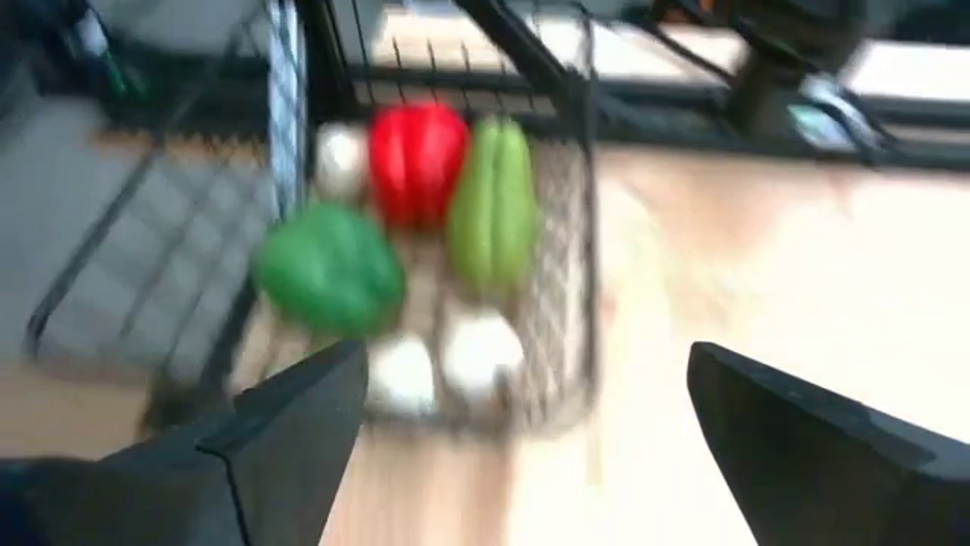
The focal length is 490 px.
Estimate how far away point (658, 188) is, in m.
0.385
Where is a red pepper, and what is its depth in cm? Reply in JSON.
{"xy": [417, 160], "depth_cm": 31.2}
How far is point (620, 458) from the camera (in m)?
0.271
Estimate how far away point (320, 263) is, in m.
0.257
